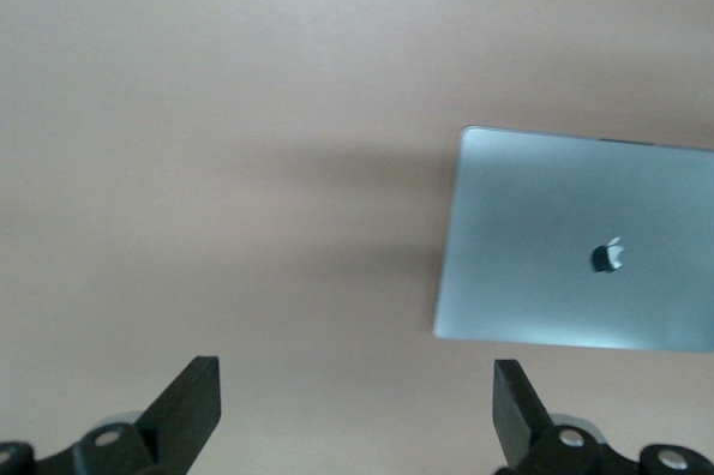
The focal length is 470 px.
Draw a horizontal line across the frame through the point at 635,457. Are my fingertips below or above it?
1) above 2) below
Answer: 1
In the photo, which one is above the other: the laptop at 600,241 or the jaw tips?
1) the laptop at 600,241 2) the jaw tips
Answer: 1
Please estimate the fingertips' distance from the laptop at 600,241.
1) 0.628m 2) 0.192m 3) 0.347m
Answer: 3
